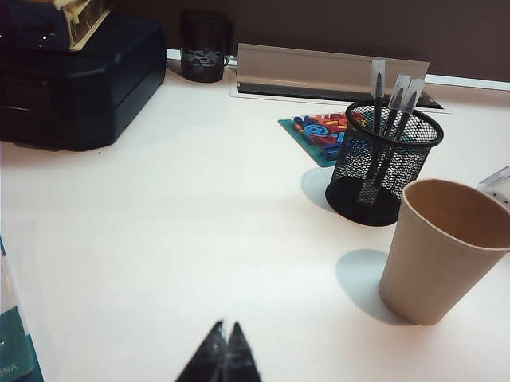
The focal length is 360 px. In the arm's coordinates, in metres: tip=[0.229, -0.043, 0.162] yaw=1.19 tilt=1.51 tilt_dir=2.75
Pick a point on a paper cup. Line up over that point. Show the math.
Paper cup: pixel (441, 251)
Going straight down, the gripper lands: below the picture
Gap right in the picture ~ 0.127 m
Gap up in the picture ~ 0.113 m
Picture right, in the arm's axes = (cos(yaw), sin(yaw)) = (cos(1.19), sin(1.19)) = (0.372, 0.928)
Picture up, in the arm's axes = (-sin(yaw), cos(yaw)) = (-0.928, 0.372)
Move = gap right * picture right + gap up * picture up = 0.127 * (0.372, 0.928) + 0.113 * (-0.928, 0.372) = (-0.058, 0.160) m
New position = tip + move = (0.229, -0.043) + (-0.058, 0.160) = (0.171, 0.117) m
Distance to move = sqrt((-0.058)**2 + 0.160**2) = 0.170 m
Lined up already (within 0.02 m)? 0.170 >= 0.02, so no
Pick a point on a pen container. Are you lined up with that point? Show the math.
Pen container: pixel (382, 163)
Going straight down, the gripper lands: below the picture
Gap right in the picture ~ 0.122 m
Gap up in the picture ~ 0.231 m
Picture right, in the arm's axes = (cos(yaw), sin(yaw)) = (cos(1.19), sin(1.19)) = (0.372, 0.928)
Picture up, in the arm's axes = (-sin(yaw), cos(yaw)) = (-0.928, 0.372)
Move = gap right * picture right + gap up * picture up = 0.122 * (0.372, 0.928) + 0.231 * (-0.928, 0.372) = (-0.169, 0.199) m
New position = tip + move = (0.229, -0.043) + (-0.169, 0.199) = (0.060, 0.156) m
Distance to move = sqrt((-0.169)**2 + 0.199**2) = 0.261 m
Lined up (within 0.02 m)? 0.261 >= 0.02, so no
